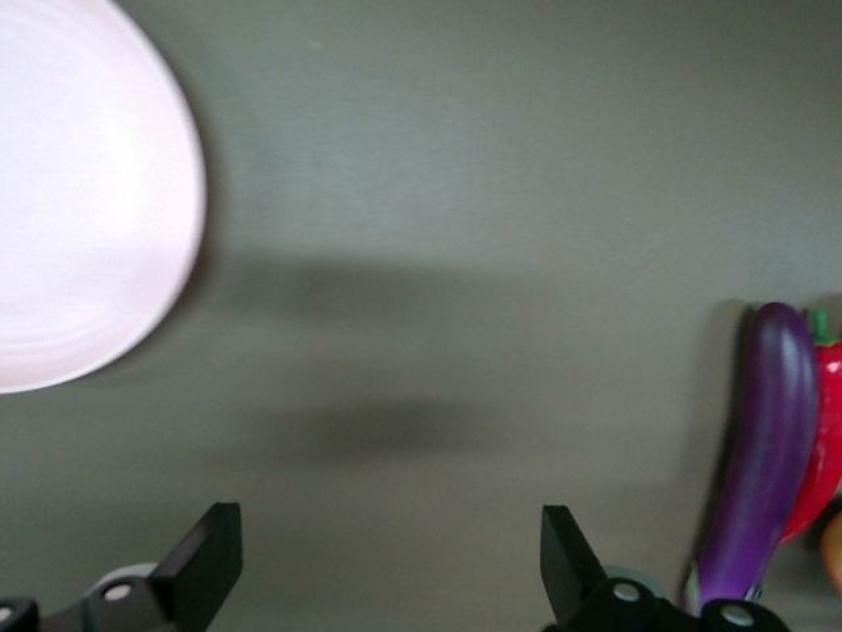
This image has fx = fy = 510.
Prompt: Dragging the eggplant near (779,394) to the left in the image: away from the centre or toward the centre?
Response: toward the centre

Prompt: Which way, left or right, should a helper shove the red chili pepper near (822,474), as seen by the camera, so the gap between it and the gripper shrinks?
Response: left

